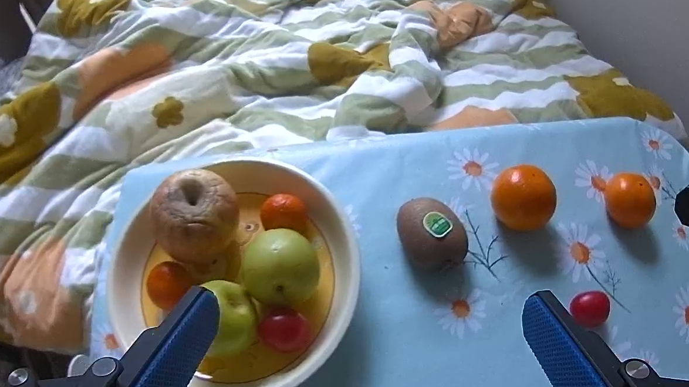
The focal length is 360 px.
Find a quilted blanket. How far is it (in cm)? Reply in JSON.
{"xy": [272, 57], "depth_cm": 68.8}
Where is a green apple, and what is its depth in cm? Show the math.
Location: (279, 261)
Opposite edges: (278, 305), (281, 228)
Size in pixels = √((281 - 278)² + (305 - 228)²) = 77 px
Real size ≈ 5.1 cm
Distance from the camera = focal length × real size / size in pixels = 360 × 5.1 / 77 = 23.8 cm
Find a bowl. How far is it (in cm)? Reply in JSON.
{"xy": [249, 174], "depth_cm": 29.7}
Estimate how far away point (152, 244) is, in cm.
26.7
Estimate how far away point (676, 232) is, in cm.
29.8
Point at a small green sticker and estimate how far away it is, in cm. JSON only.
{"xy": [438, 227], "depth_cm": 26.0}
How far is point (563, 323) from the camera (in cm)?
8.6
